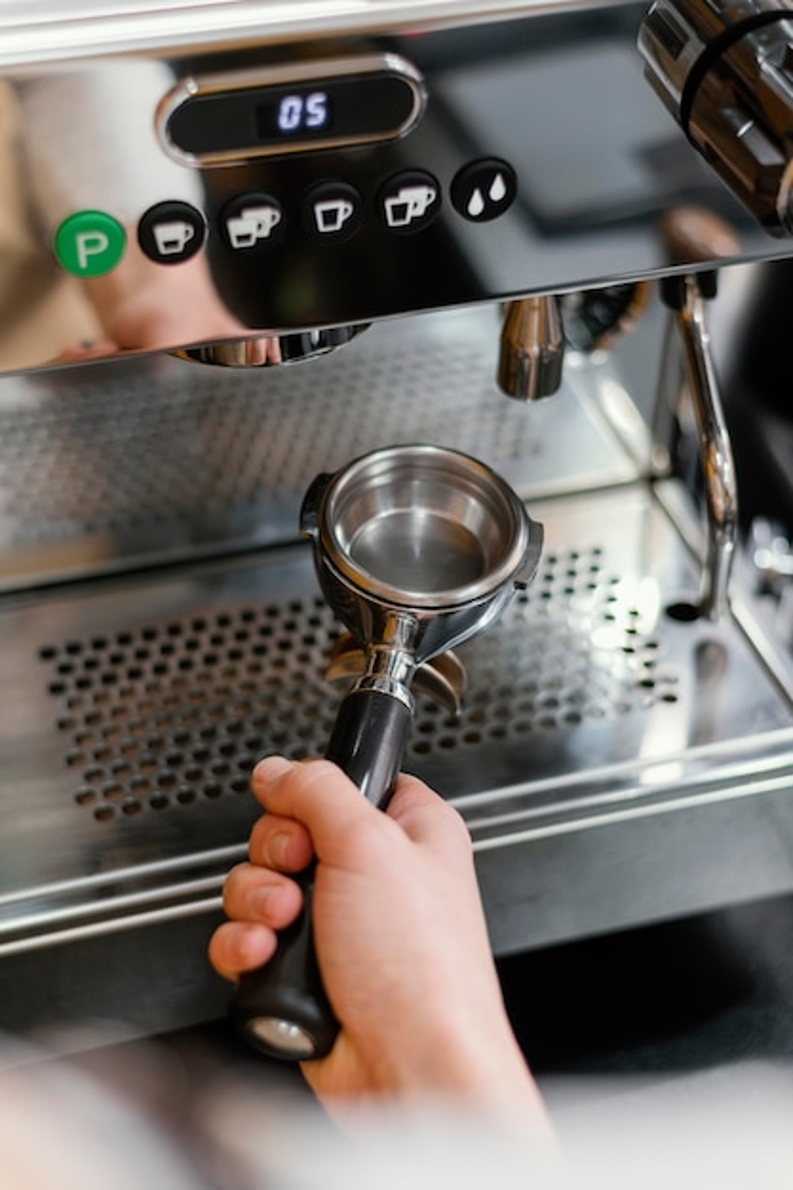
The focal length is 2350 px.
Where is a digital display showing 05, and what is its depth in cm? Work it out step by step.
Pixel: (291, 109)
Endpoints: (162, 126), (423, 92)
Apparent size = √((423 − 162)² + (126 − 92)²) = 263 px
Physical size ≈ 8.6 cm
Distance = focal length × physical size / apparent size = 2350 × 8.6 / 263 = 76.8 cm
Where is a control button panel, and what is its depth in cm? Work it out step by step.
Pixel: (270, 219)
Endpoints: (54, 246), (514, 185)
Apparent size = √((514 − 54)² + (246 − 185)²) = 464 px
Physical size ≈ 15.7 cm
Distance = focal length × physical size / apparent size = 2350 × 15.7 / 464 = 79.5 cm
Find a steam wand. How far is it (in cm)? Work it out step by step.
Pixel: (706, 392)
Endpoints: (683, 210), (721, 613)
Apparent size = √((721 − 683)² + (613 − 210)²) = 405 px
Physical size ≈ 16.8 cm
Distance = focal length × physical size / apparent size = 2350 × 16.8 / 405 = 97.5 cm
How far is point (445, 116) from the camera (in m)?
0.790
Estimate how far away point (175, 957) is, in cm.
92.4
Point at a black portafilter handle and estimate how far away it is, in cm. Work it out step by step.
Pixel: (295, 970)
Endpoints: (269, 1054), (383, 692)
Apparent size = √((383 − 269)² + (1054 − 692)²) = 380 px
Physical size ≈ 12.8 cm
Distance = focal length × physical size / apparent size = 2350 × 12.8 / 380 = 79.2 cm
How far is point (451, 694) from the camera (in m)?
0.998
